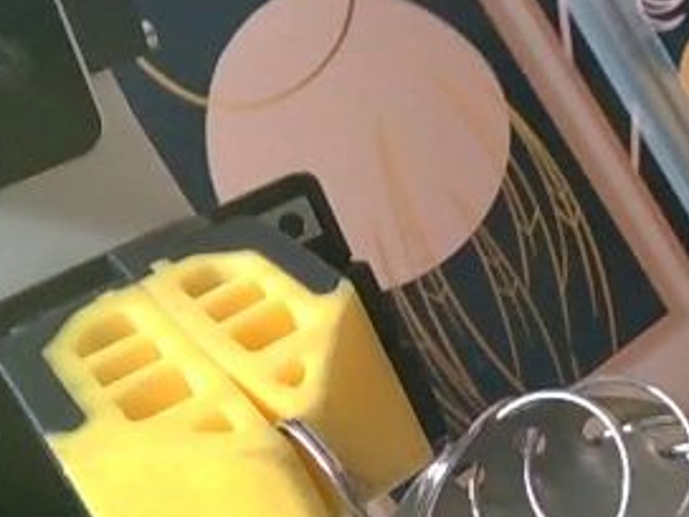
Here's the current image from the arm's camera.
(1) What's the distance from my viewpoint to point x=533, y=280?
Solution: 88 cm
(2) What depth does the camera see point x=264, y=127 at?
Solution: 84 cm
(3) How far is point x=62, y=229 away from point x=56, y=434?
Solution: 7 cm
